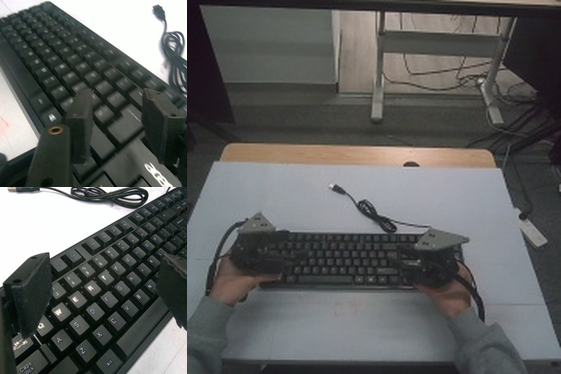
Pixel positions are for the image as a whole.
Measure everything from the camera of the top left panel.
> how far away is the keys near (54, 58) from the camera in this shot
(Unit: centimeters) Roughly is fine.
About 20 centimeters.
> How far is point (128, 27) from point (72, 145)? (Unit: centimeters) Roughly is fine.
About 25 centimeters.
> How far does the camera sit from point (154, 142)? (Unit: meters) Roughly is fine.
About 0.08 meters.
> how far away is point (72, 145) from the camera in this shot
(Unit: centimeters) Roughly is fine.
About 7 centimeters.
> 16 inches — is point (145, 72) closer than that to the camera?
Yes.
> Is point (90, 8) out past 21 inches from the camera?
No.
